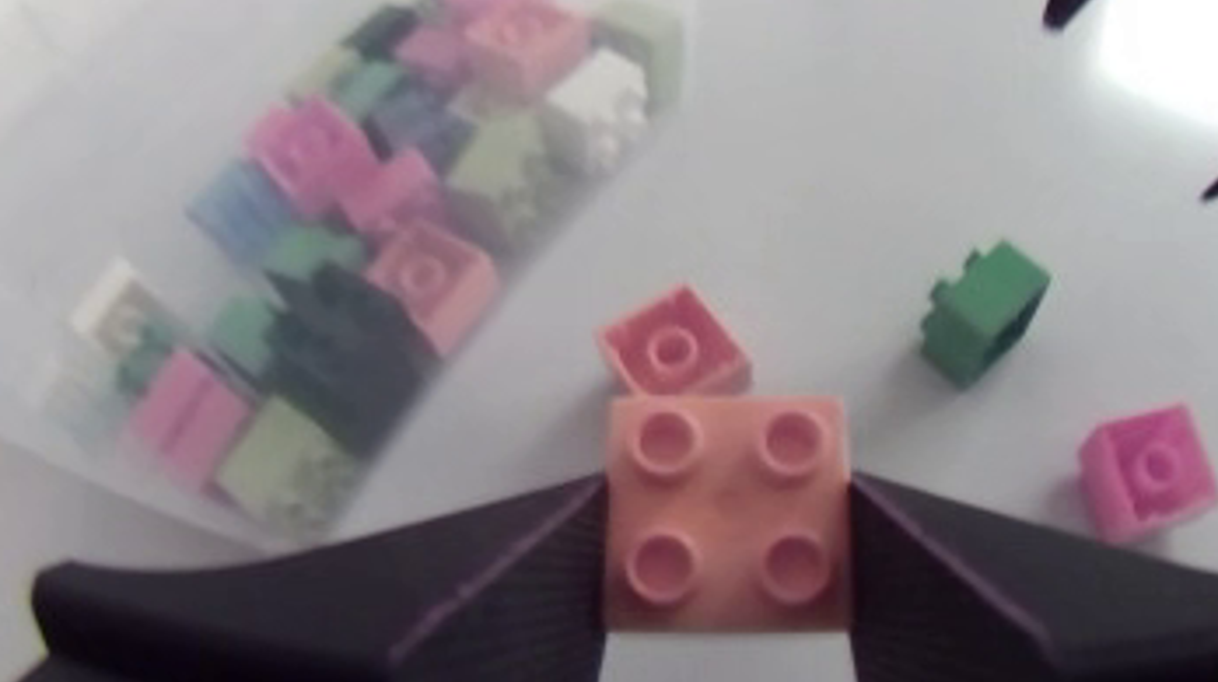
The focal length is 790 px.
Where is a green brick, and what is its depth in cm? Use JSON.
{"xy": [988, 302], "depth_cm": 21.0}
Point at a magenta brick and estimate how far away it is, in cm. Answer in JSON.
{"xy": [1146, 466], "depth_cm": 19.5}
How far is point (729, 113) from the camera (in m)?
0.300
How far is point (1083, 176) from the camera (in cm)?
27.6
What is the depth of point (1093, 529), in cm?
20.0
